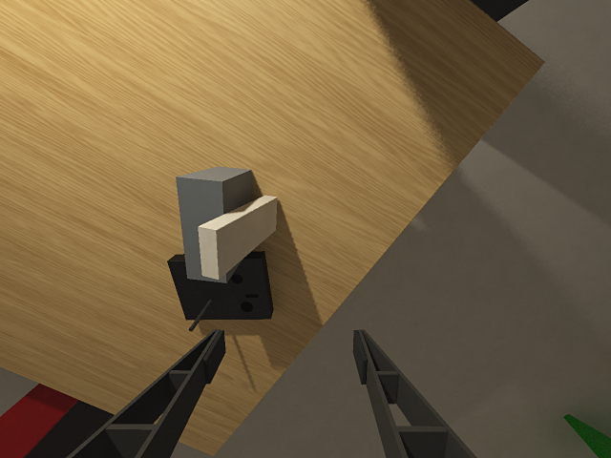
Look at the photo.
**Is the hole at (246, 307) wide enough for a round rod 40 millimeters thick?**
No

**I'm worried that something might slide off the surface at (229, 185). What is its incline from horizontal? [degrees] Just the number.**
90

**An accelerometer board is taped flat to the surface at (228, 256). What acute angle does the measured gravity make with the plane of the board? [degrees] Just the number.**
11

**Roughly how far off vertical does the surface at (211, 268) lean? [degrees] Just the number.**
79

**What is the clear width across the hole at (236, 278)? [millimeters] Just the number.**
18

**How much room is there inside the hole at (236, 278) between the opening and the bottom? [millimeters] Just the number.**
12

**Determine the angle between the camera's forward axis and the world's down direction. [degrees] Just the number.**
21

